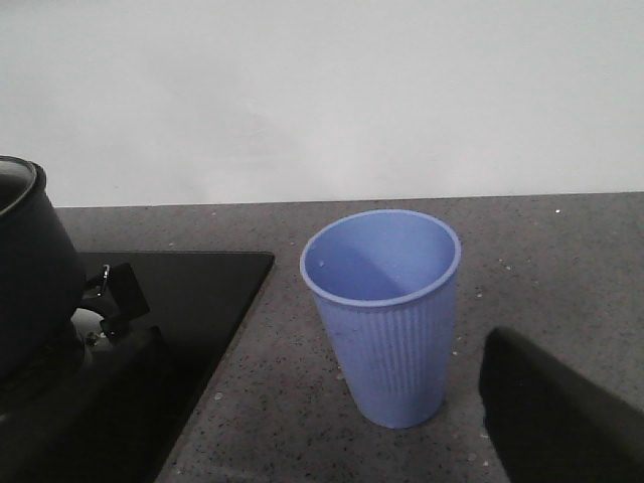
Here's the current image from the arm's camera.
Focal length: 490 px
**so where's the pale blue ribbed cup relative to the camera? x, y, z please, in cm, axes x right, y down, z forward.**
[3.2, 2.3, 29.8]

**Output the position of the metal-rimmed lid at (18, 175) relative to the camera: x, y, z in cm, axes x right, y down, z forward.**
[-19.9, -3.6, 32.3]

